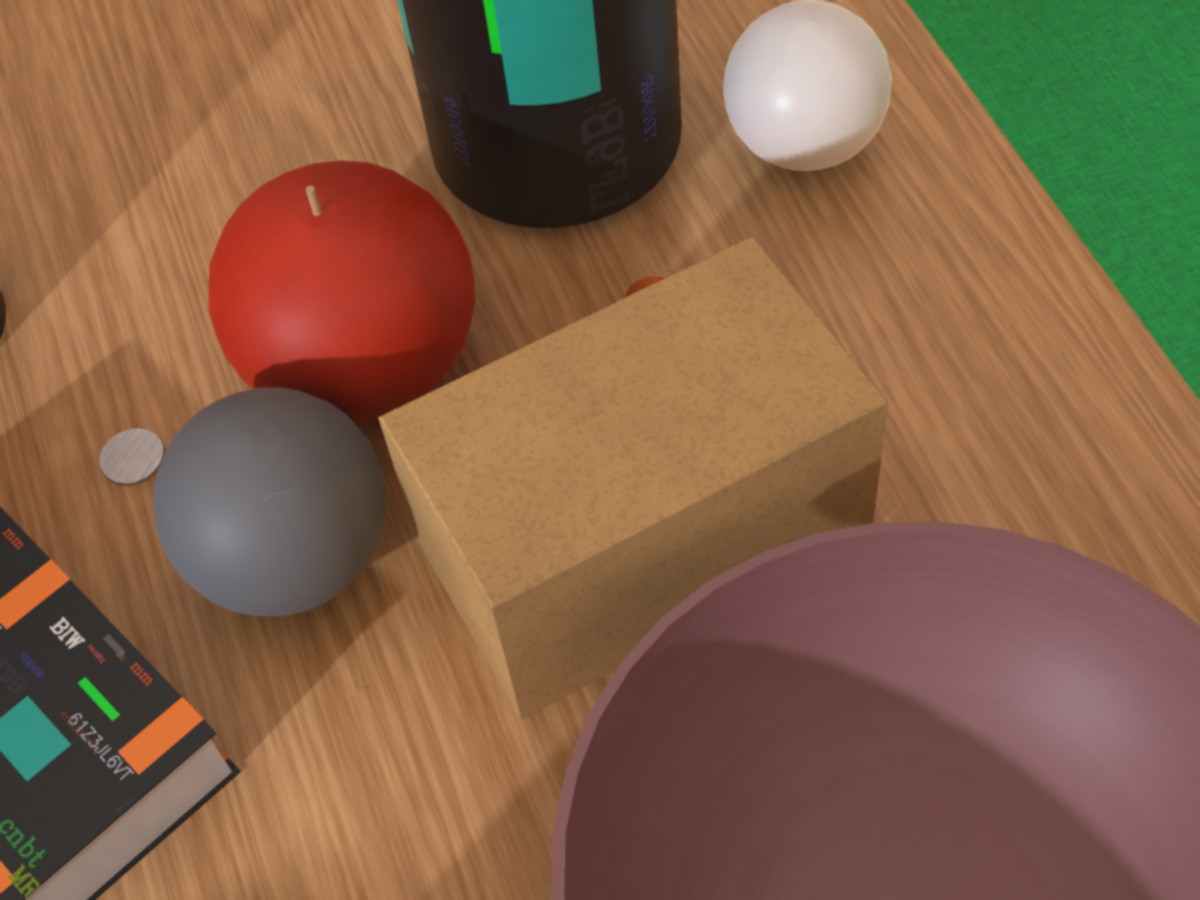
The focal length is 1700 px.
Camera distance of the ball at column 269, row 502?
464 millimeters

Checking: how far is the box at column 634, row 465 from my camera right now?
451 millimeters

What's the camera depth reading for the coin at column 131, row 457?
547 millimeters

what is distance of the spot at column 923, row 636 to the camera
465 millimeters

